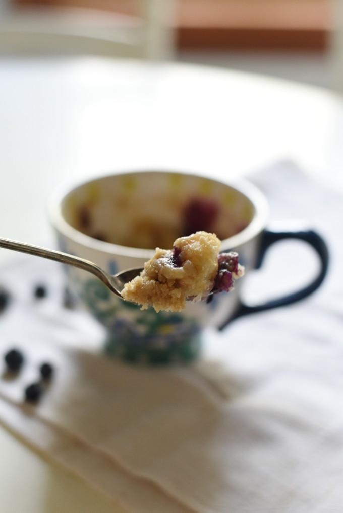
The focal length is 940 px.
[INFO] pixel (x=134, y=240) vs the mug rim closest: The mug rim.
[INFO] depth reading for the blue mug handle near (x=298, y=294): 45.8 cm.
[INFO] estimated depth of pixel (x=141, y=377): 43.9 cm.
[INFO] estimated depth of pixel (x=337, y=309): 49.2 cm.
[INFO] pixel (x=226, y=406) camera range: 42.6 cm.
